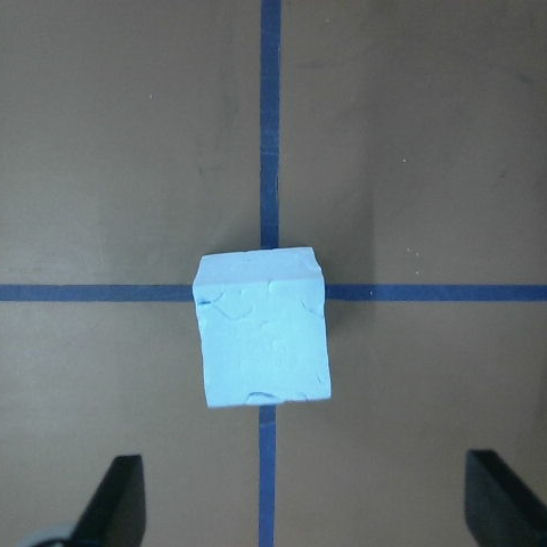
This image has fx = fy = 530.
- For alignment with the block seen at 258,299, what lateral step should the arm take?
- left: 1.4 centimetres
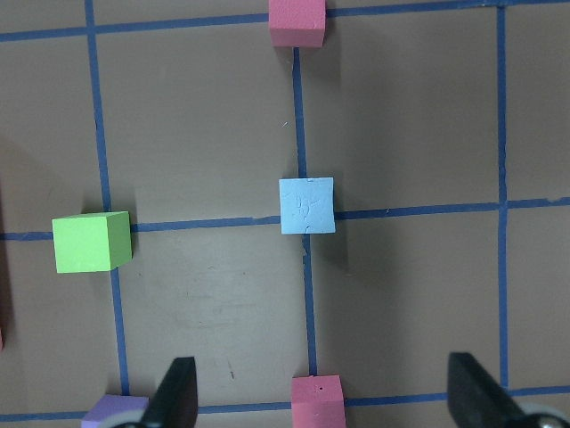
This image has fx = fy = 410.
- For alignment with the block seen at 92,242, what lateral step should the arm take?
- left: 22.6 centimetres
